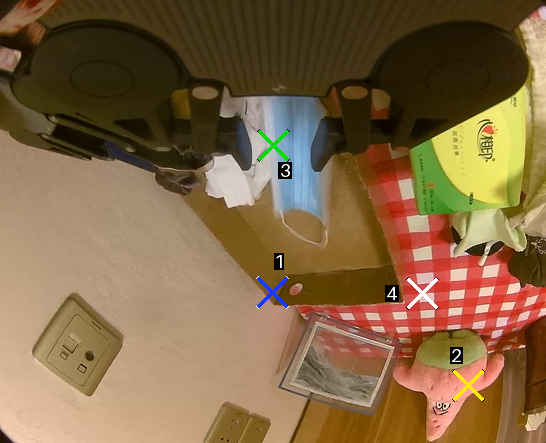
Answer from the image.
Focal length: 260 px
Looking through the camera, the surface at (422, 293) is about 14.2 inches away.
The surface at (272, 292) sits 16.3 inches from the camera.
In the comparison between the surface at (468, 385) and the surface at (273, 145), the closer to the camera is the surface at (273, 145).
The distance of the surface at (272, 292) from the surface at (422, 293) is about 9.9 inches.
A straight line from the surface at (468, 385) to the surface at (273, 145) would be 20.7 inches long.
